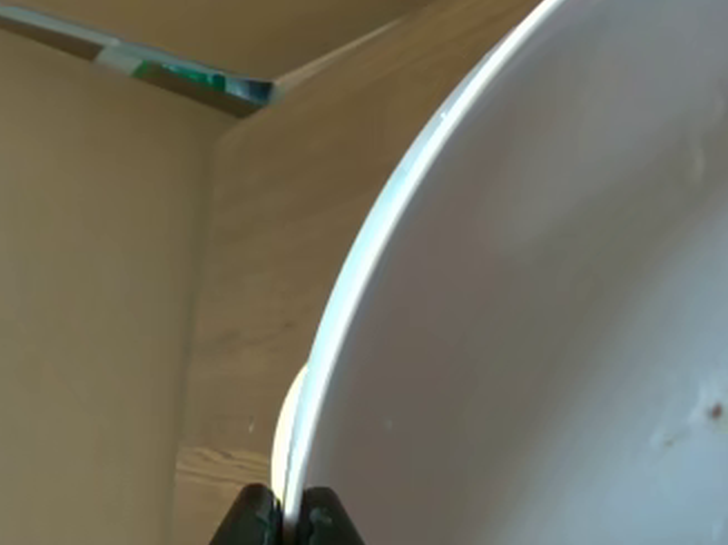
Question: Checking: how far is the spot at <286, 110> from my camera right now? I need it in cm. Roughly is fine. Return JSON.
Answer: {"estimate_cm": 76}

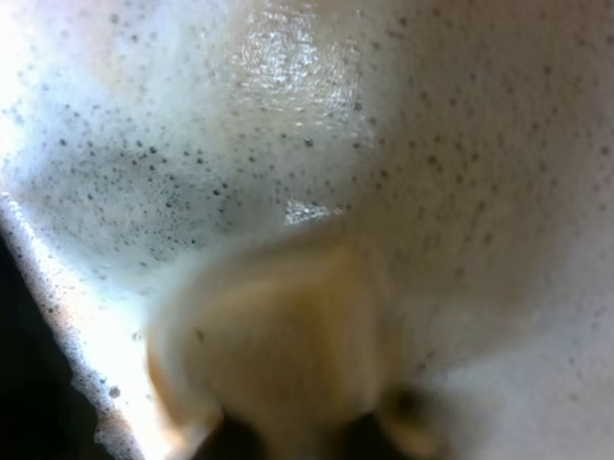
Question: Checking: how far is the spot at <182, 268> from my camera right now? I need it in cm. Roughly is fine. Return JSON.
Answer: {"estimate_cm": 9}

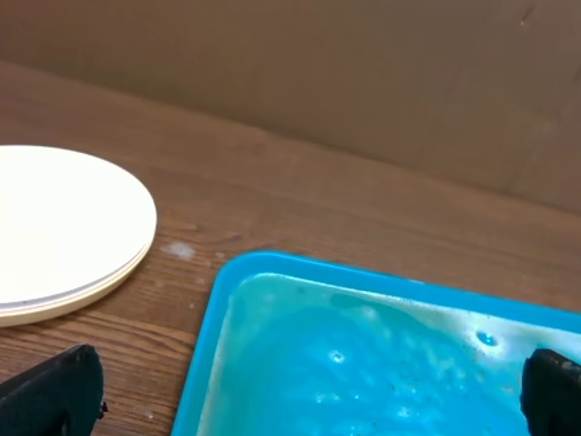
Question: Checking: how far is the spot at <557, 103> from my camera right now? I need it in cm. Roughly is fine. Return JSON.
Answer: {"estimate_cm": 54}

